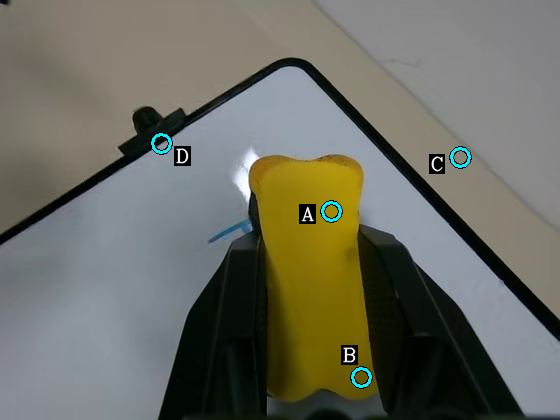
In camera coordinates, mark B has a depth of 8.6 cm.
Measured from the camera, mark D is 15.2 cm away.
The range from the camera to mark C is 17.4 cm.
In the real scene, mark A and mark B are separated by 4.3 cm, point to point.
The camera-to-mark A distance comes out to 9.6 cm.
